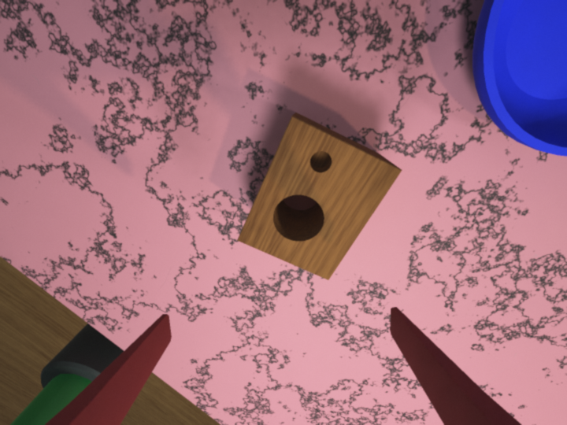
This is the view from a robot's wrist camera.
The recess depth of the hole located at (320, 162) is 0.011 m.
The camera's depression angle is 66 deg.
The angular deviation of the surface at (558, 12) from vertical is 90 deg.
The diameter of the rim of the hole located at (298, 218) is 0.030 m.
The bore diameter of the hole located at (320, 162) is 0.011 m.
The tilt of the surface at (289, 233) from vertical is 0 deg.
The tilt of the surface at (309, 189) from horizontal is 0 deg.
